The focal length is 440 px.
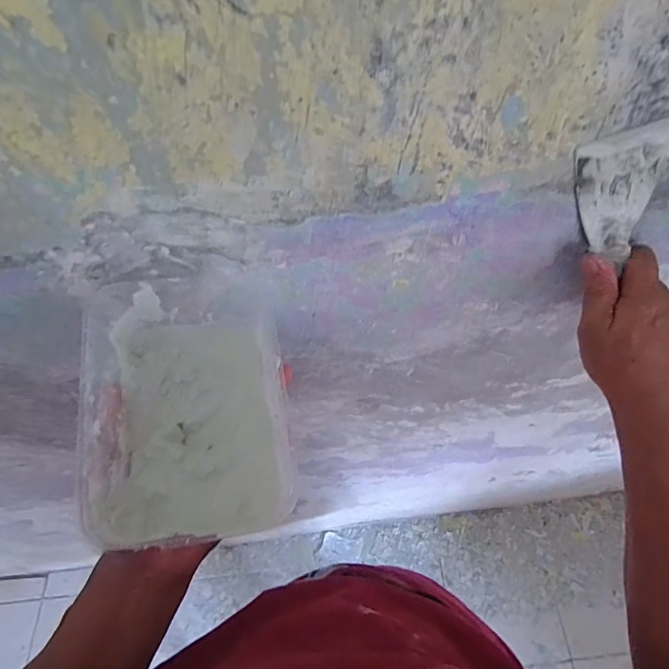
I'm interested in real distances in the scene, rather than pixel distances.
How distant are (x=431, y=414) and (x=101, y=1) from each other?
53.5 centimetres

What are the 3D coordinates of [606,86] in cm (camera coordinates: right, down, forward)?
(15.4, -13.9, 24.1)

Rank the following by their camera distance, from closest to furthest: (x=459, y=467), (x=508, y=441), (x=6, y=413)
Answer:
(x=6, y=413), (x=508, y=441), (x=459, y=467)

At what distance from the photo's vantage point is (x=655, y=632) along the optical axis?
11.26 inches

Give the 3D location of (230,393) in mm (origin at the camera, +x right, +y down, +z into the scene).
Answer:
(-76, 45, 336)

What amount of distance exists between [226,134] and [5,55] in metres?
0.096

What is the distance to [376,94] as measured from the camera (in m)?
0.240

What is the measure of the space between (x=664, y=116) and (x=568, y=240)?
0.102m

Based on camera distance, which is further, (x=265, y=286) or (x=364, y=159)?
(x=265, y=286)

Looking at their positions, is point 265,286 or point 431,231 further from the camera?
point 265,286

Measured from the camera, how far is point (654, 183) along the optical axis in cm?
29.3

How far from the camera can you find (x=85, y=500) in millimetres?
254

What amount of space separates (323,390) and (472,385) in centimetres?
19.3

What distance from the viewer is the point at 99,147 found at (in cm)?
25.7

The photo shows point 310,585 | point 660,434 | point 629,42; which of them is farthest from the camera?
point 310,585

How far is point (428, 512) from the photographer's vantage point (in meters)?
1.263

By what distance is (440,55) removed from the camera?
8.87 inches

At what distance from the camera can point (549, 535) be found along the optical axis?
1215 mm

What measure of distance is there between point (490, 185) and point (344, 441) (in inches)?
19.06

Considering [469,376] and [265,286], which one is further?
[469,376]

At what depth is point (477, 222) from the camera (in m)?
0.320

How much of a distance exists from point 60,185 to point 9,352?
23.2cm

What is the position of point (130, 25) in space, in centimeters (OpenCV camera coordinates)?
(-8.8, -13.5, 20.9)
